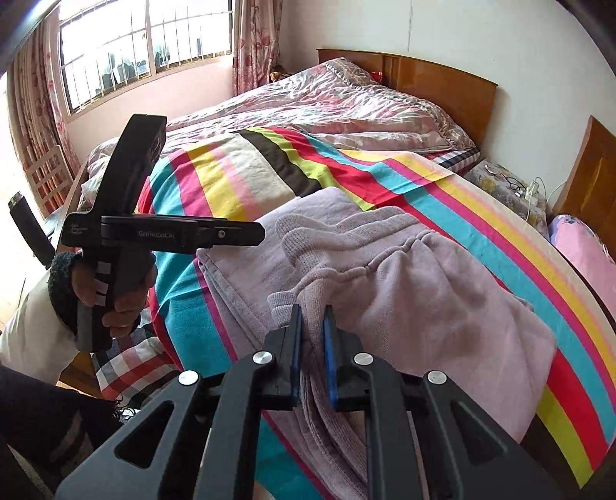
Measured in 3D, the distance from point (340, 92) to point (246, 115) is 645 mm.
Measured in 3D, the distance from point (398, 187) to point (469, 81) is 1298 mm.
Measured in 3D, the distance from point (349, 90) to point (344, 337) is 1643 mm.
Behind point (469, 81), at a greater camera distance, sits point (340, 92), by 406 mm.
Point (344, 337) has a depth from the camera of 95 mm.
